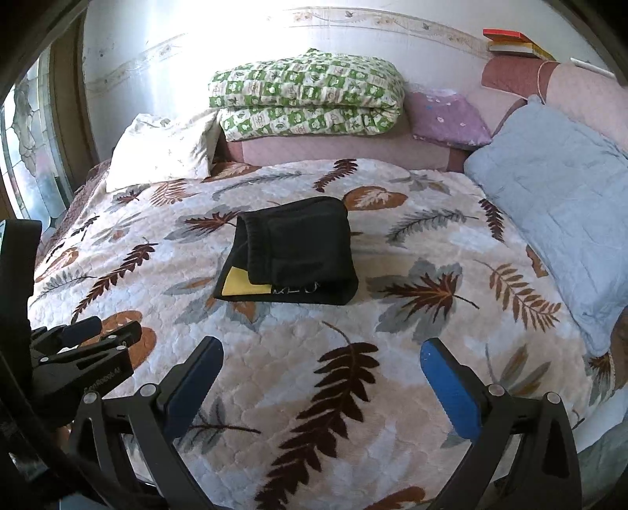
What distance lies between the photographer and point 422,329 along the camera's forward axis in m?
0.250

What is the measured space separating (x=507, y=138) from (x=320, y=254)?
0.642m

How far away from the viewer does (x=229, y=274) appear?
11.12 inches

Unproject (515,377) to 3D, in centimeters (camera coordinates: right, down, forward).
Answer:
(22.4, 12.3, 18.8)

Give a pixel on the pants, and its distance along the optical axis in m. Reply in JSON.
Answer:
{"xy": [302, 243], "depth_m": 0.257}

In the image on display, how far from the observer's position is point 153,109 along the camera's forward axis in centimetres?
71.0

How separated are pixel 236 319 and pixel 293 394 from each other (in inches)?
4.29

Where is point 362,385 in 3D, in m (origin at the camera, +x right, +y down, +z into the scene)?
(0.039, 0.108, 0.206)

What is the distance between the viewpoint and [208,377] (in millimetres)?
93

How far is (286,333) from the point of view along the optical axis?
249 millimetres

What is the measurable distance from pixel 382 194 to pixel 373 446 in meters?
0.454

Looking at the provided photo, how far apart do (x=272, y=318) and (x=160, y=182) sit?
1.918ft

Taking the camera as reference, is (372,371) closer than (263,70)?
Yes

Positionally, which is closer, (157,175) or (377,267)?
(377,267)

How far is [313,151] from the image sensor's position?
0.620 metres

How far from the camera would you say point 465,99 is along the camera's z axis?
0.571 m

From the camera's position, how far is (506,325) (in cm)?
24.1

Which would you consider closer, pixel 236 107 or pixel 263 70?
pixel 263 70

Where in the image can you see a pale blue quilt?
(557,219)
